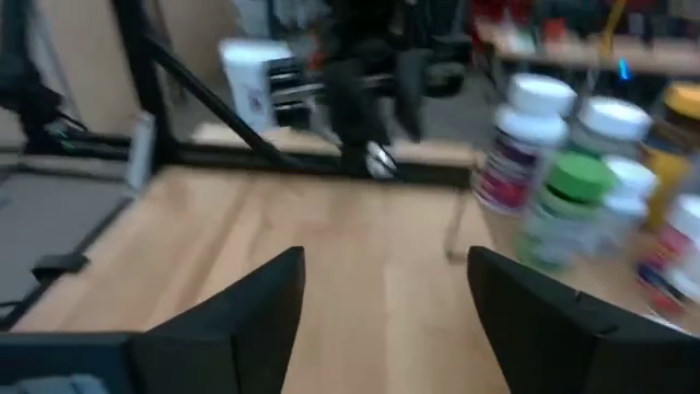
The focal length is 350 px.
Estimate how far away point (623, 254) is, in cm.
33.1
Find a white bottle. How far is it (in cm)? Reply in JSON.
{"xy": [623, 212], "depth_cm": 29.7}
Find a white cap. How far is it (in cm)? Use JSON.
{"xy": [610, 115], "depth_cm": 31.8}
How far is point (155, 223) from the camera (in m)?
0.545
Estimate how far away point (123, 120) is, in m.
2.328
